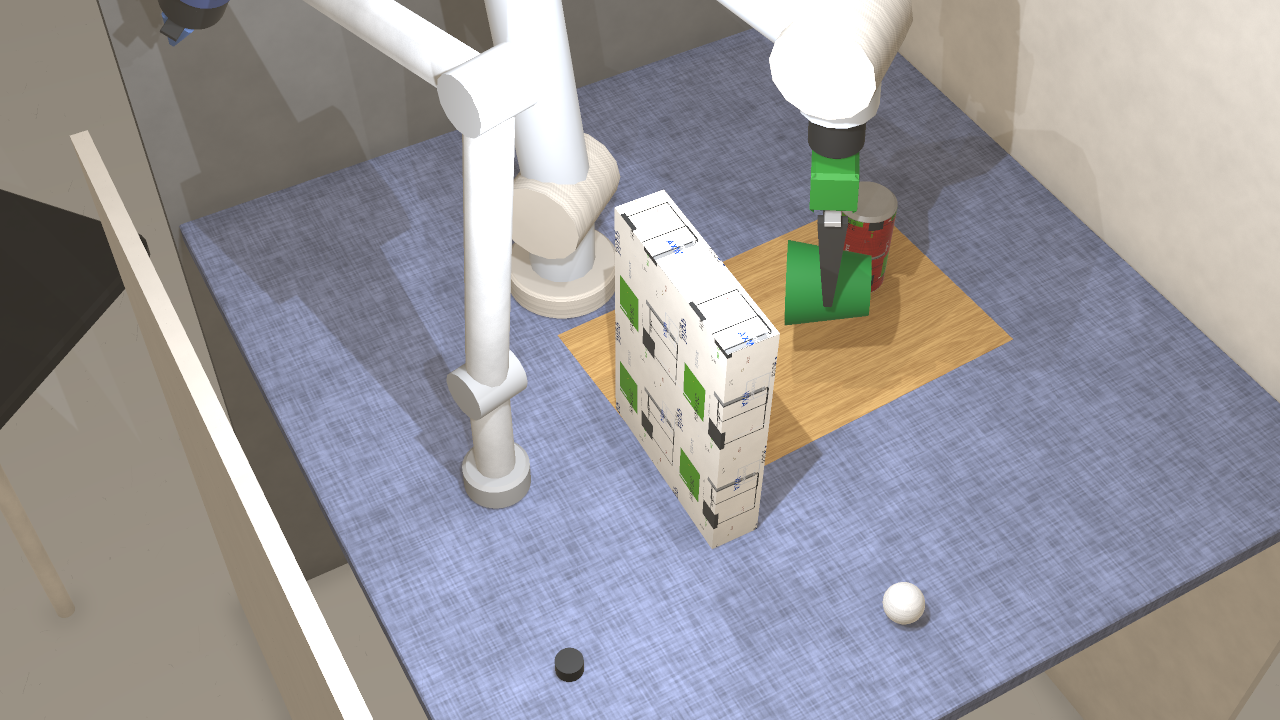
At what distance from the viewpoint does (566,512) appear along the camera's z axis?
150.3cm

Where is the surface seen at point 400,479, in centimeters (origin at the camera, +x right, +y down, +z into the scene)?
(-24.7, 12.3, 152.9)

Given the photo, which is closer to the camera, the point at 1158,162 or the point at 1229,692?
the point at 1158,162

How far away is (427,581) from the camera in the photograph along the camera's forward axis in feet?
4.751

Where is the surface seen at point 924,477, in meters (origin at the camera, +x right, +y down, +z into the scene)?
(0.294, 0.122, 1.536)

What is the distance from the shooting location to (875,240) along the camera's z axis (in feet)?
5.372

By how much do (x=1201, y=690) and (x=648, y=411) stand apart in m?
0.930

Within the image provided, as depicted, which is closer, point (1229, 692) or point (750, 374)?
point (750, 374)

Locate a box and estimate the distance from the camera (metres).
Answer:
[692,366], 1.339 metres

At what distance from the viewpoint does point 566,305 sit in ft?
5.440

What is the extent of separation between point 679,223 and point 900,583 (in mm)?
401

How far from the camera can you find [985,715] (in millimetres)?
2238

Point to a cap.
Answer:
[569,664]

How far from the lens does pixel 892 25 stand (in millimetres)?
1287

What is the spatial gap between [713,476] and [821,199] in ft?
0.914

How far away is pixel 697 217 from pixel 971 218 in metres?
0.331

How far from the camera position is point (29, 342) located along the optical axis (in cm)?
210.1

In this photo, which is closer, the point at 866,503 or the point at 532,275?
the point at 866,503

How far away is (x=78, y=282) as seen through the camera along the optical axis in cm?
217.9
